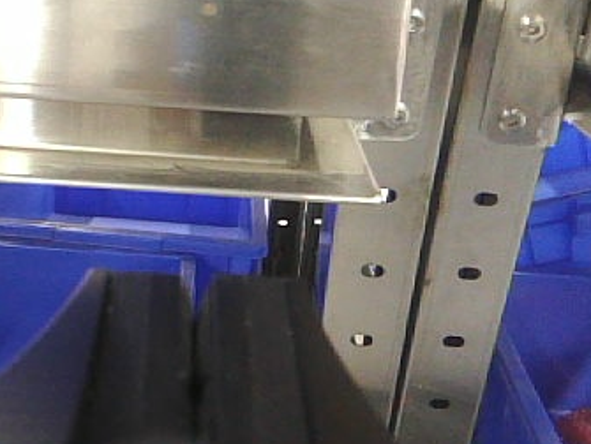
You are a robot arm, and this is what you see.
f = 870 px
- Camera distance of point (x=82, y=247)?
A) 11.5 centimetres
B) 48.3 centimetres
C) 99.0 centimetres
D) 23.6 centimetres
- C
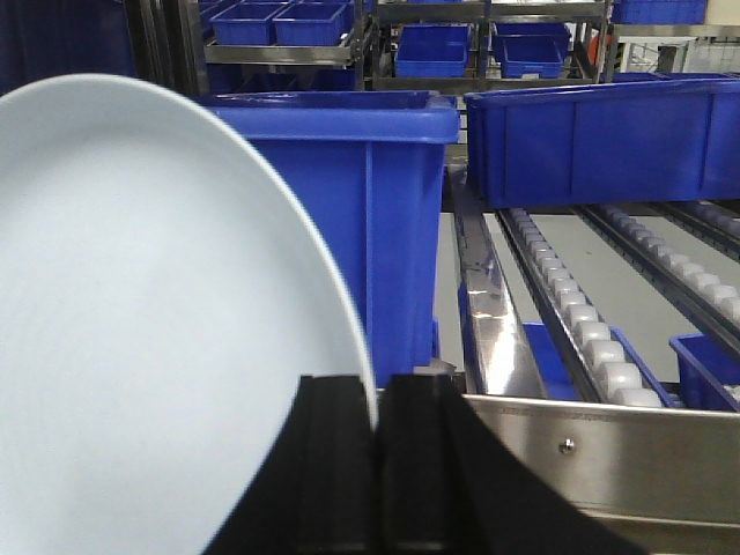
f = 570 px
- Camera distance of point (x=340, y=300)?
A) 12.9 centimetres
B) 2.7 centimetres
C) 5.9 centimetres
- A
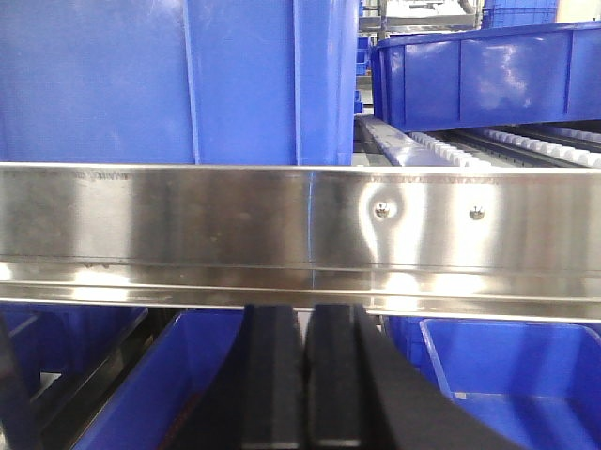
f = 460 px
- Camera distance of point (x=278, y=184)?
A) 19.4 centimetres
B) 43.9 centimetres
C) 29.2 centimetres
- C
